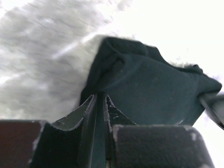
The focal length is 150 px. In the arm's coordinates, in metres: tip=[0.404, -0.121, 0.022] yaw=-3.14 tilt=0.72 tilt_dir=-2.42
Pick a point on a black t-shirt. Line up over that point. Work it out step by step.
Black t-shirt: pixel (149, 86)
Where the gripper would land: (98, 96)
Offset right in the image ≈ 0.071 m
Offset up in the image ≈ -0.005 m, after correcting for the viewing angle (in raw pixels, the point is above the landing spot)
Image right, in the arm's axes = (cos(yaw), sin(yaw)) = (cos(-3.14), sin(-3.14)) = (-1.000, -0.002)
Image up, in the arm's axes = (-sin(yaw), cos(yaw)) = (0.002, -1.000)
Move = offset right · image right + offset up · image up = 0.071 · (-1.000, -0.002) + (-0.005) · (0.002, -1.000) = (-0.071, 0.005) m
Goal = tip + move = (0.404, -0.121) + (-0.071, 0.005) = (0.333, -0.116) m
Length of the move = √((-0.071)² + 0.005²) = 0.071 m
Lined up already (within 0.02 m)? 0.071 ≥ 0.02, so no
